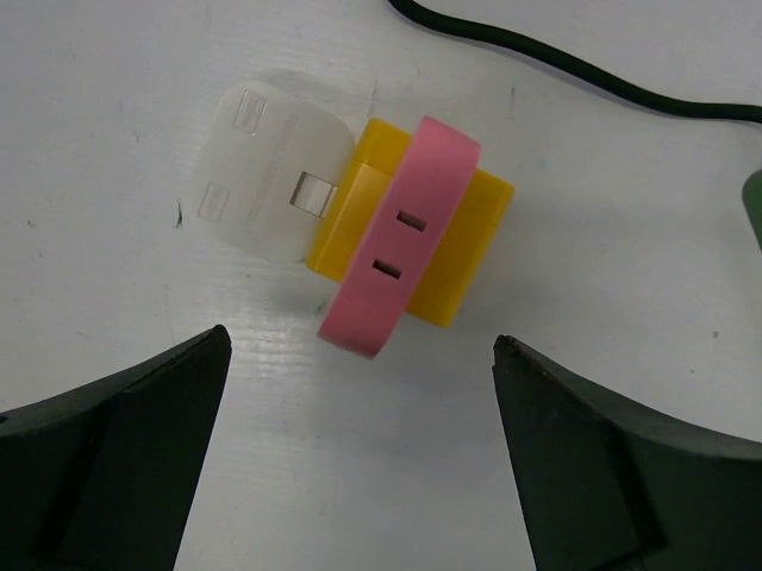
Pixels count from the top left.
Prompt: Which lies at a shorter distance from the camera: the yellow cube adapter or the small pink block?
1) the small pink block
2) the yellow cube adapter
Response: 1

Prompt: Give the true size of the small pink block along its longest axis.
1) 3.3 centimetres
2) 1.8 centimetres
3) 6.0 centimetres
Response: 3

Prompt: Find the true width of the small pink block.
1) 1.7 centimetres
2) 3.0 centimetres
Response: 1

